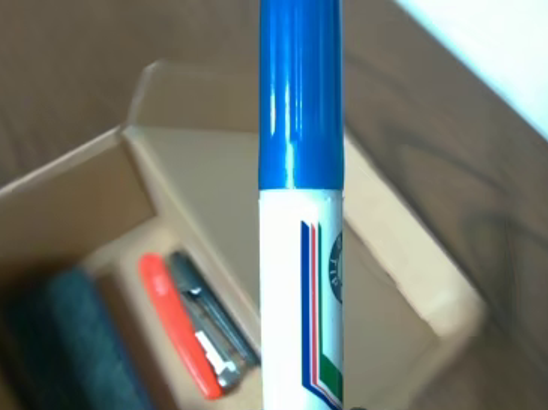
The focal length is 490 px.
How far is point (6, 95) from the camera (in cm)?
37.3
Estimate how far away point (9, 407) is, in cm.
27.1
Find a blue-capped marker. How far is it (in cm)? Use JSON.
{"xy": [301, 42], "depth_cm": 8.1}
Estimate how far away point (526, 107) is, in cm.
40.9
